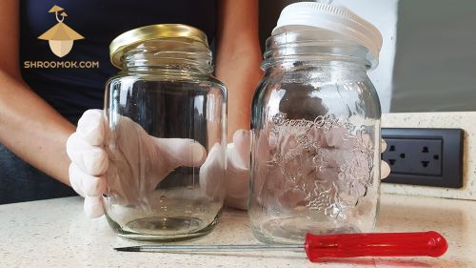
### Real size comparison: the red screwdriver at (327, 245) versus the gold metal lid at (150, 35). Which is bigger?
the red screwdriver

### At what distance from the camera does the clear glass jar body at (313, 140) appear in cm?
46.1cm

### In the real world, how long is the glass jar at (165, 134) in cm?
14.7cm

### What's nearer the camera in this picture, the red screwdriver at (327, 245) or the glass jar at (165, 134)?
the red screwdriver

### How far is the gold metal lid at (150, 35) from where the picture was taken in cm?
42.5cm

